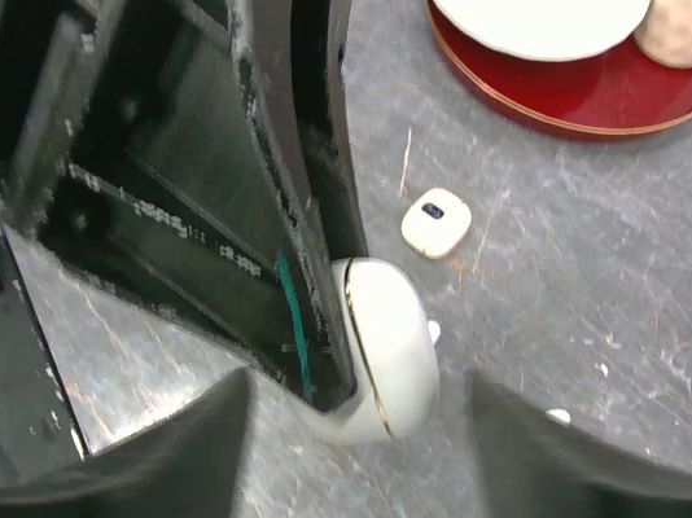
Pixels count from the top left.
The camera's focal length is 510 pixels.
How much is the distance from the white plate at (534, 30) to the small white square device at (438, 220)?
22.7 cm.
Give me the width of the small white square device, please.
4.5 cm.
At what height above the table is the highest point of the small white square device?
2.4 cm.
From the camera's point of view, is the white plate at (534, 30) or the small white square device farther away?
The white plate.
